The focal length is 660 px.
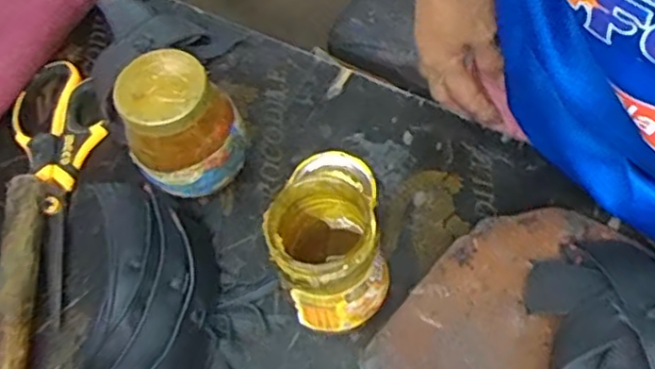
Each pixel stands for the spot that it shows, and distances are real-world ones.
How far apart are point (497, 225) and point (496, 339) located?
0.07 m

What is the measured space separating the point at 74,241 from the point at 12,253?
0.04m

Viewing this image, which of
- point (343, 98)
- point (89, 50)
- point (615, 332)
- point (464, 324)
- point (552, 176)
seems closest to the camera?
point (615, 332)

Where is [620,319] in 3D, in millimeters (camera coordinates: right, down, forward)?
(153, 70, 335)

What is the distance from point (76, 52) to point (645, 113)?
17.70 inches

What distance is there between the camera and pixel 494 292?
0.39m

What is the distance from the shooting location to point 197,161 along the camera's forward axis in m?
0.42

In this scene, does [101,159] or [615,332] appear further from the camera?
[101,159]

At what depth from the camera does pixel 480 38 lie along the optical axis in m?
0.47

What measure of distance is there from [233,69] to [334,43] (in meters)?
0.32

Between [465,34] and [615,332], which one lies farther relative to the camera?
[465,34]

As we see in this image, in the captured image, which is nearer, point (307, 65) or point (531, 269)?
point (531, 269)

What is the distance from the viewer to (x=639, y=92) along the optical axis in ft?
0.74

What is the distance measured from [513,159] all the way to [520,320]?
0.12 metres

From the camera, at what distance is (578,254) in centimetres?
38.9

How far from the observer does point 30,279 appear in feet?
1.41

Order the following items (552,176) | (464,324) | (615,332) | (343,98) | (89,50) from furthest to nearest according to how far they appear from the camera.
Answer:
(89,50)
(343,98)
(552,176)
(464,324)
(615,332)

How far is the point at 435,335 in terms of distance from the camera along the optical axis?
0.38 metres

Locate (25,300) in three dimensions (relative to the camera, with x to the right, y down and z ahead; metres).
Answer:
(-0.184, 0.071, 0.422)

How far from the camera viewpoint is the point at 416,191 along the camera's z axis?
1.472 feet

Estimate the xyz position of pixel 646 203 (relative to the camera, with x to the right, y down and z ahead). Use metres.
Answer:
(0.167, 0.010, 0.334)

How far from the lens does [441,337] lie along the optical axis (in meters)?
0.38
